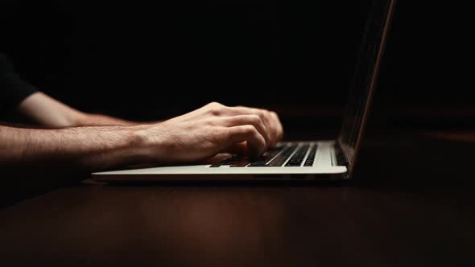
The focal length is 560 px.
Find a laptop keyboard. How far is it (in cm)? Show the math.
Pixel: (277, 157)
Edge pixels: (210, 166), (315, 152)
Apparent size = sqrt((315 - 210)^2 + (166 - 152)^2) = 106 px
Actual size: about 10.0 cm
Depth = focal length * actual size / apparent size = 560 * 10.0 / 106 = 52.8 cm
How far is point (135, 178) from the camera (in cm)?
43.3
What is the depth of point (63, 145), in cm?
43.8
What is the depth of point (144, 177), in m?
0.431
